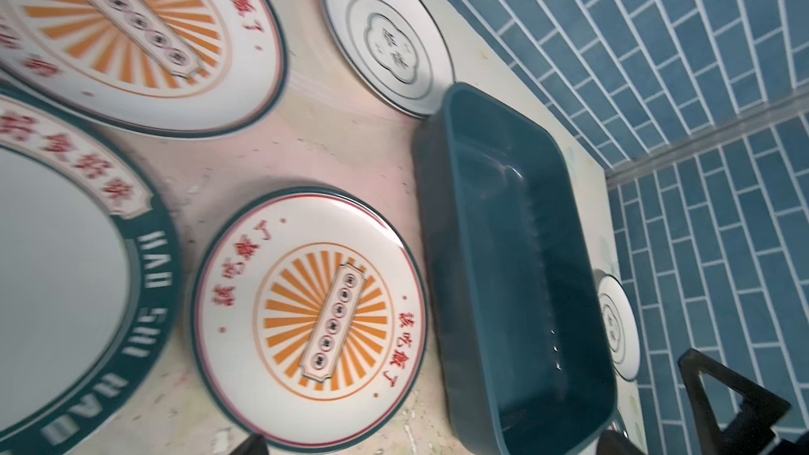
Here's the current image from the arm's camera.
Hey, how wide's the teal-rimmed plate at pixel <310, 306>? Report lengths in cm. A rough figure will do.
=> 18
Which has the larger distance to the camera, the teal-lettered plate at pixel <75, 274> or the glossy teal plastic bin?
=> glossy teal plastic bin
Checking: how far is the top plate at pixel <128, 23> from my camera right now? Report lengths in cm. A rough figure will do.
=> 22
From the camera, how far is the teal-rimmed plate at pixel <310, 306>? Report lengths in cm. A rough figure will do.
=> 26
